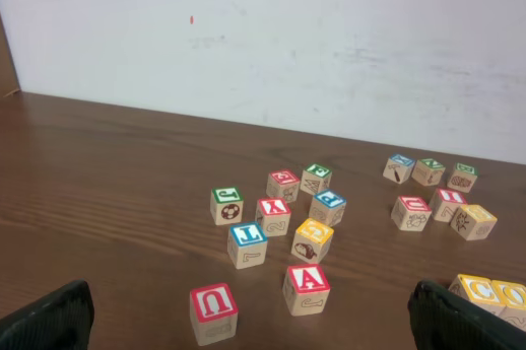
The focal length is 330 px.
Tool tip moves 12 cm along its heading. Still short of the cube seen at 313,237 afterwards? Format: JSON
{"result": true}
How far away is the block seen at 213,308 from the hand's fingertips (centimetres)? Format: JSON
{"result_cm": 16.4}
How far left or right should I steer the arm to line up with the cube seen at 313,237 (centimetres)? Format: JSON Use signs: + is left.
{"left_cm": -6.3}
